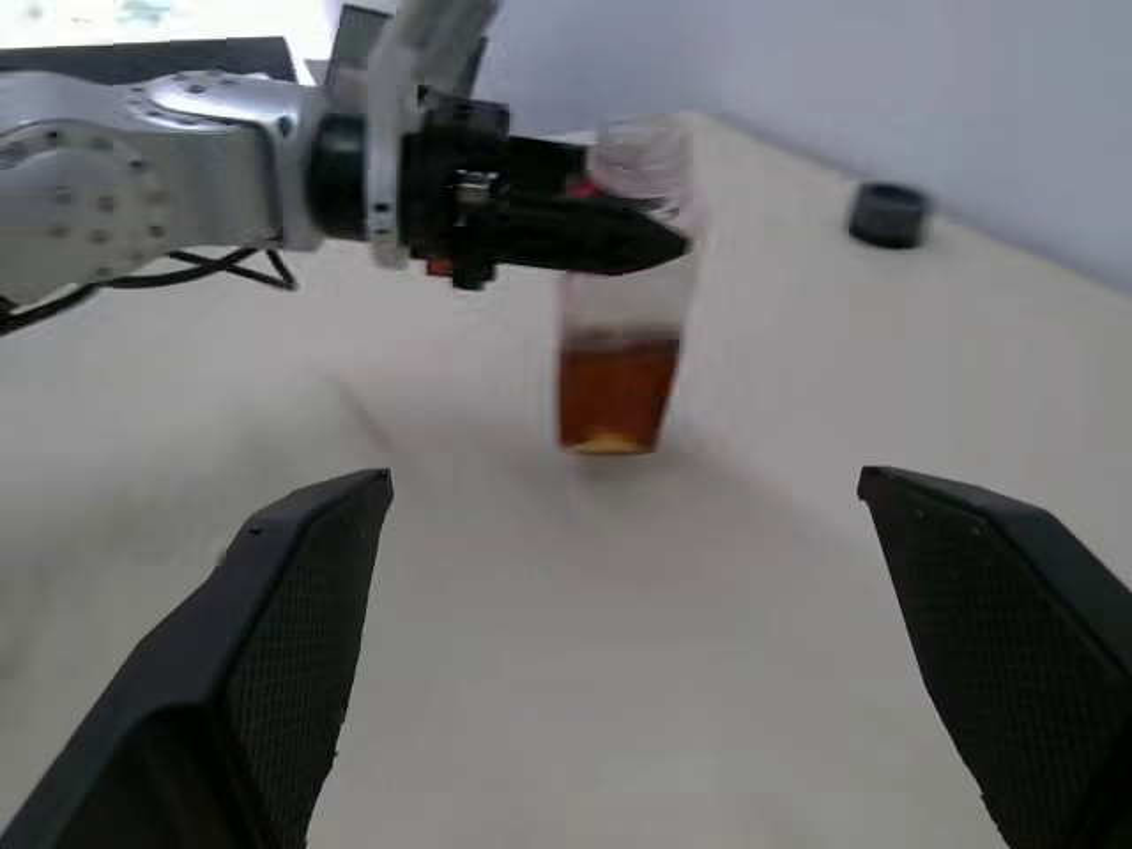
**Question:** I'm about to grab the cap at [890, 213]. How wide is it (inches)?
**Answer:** ~2.4 in.

